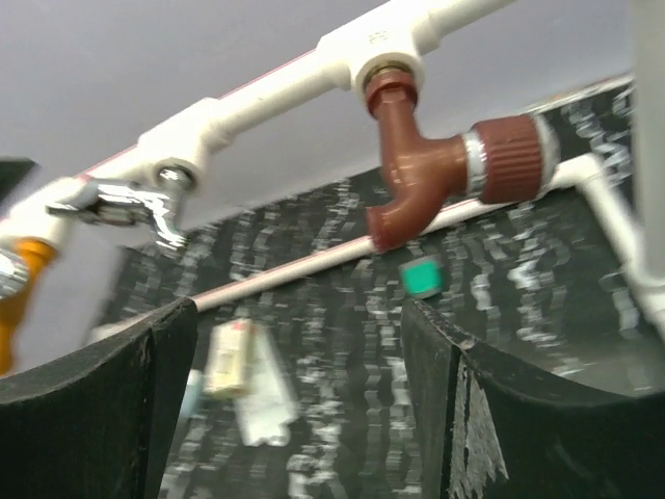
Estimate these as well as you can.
Could you estimate how far the spot at x=319, y=129 is from the camera? Tell me briefly.
Maybe 30.7 inches.
Does the spot at x=504, y=192 or the spot at x=366, y=421 sit farther from the camera? Tell me briefly.
Looks like the spot at x=366, y=421.
What distance is the spot at x=173, y=80 from the camera at? Tell me briefly.
28.6 inches.
Guess how far the spot at x=173, y=326 is from the lens. Answer in a sentence.
I'd say 4.8 inches.
How far does the spot at x=124, y=377 lie from the point of view of this shot? Tell me briefly.
Close to 3.6 inches.
what is distance of the spot at x=196, y=93 to the camera
Tell me briefly.
Around 29.2 inches.
dist the spot at x=366, y=421 to the spot at x=173, y=326? Tell me briefly.
17.9 inches or so.
